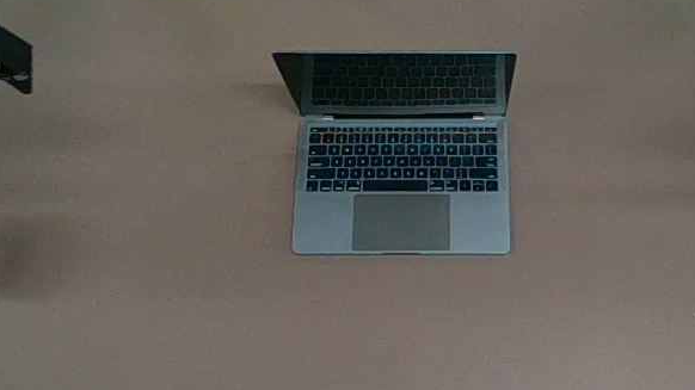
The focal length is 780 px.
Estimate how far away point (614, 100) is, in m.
1.17
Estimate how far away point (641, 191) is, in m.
1.12
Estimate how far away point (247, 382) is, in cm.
103.3
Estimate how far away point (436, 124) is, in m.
1.15
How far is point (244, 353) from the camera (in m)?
1.04
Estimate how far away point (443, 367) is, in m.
1.04
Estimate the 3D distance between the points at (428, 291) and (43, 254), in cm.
54.2
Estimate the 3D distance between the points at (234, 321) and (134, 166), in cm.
28.1
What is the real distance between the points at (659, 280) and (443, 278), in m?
0.30
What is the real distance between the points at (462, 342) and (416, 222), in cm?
18.1
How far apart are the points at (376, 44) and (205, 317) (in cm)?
48.2
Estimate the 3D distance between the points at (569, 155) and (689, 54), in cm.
25.7
